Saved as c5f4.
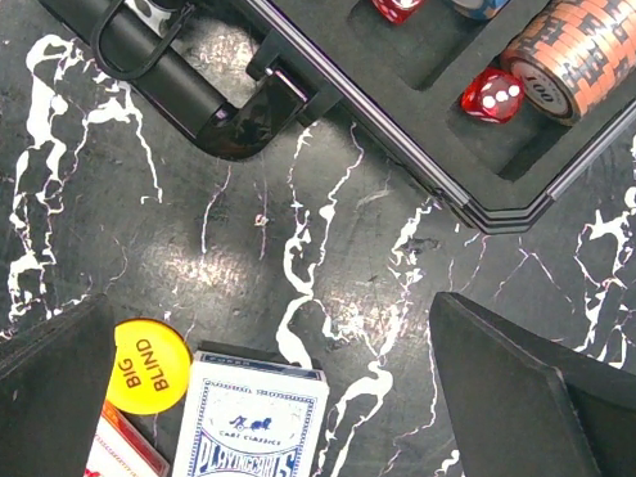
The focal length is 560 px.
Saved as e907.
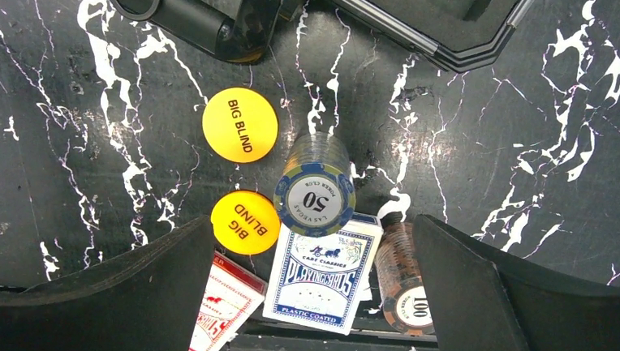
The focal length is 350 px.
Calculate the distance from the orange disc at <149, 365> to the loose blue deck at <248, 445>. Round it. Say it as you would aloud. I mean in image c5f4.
Six centimetres
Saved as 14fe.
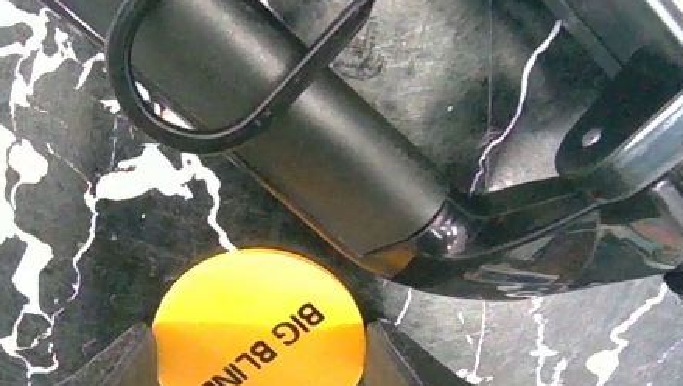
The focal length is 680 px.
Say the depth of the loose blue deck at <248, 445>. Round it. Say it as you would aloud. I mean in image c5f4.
Twenty-seven centimetres
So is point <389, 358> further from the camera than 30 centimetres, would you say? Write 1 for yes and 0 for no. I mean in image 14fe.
0
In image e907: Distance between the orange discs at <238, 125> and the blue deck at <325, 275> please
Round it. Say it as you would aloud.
Twelve centimetres
